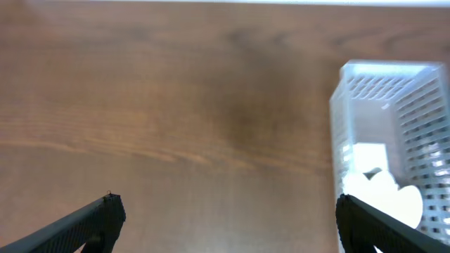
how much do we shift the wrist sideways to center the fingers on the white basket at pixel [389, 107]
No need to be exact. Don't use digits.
right: twenty-seven centimetres
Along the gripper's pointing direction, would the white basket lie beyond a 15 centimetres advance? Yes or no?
yes
